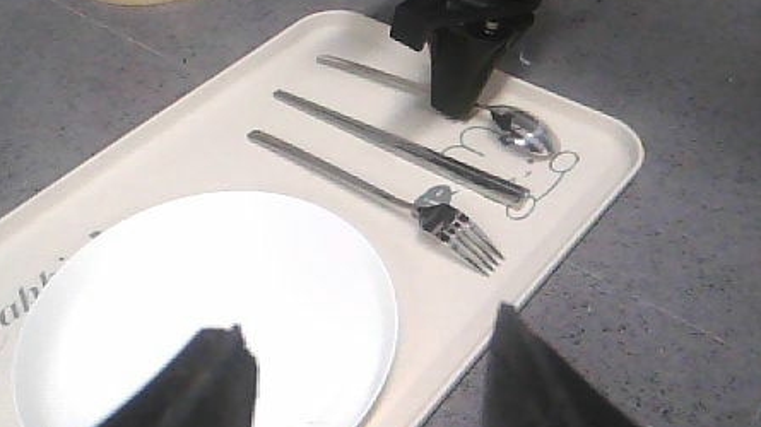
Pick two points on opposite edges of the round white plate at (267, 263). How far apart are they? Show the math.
True size ≈ 18.0 cm
Opposite edges: (36, 300), (387, 373)
Apparent size = √((387 - 36)² + (373 - 300)²) = 359 px
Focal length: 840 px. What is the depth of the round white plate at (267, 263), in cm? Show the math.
Distance from the camera = focal length · true size / apparent size = 840 · 18.0 / 359 = 42.1 cm
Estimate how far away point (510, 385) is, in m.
0.113
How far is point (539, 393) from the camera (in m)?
0.100
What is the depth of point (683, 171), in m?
0.491
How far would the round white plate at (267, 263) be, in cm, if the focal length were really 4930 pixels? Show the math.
Distance from the camera = focal length · true size / apparent size = 4930 · 18.0 / 359 = 247.2 cm
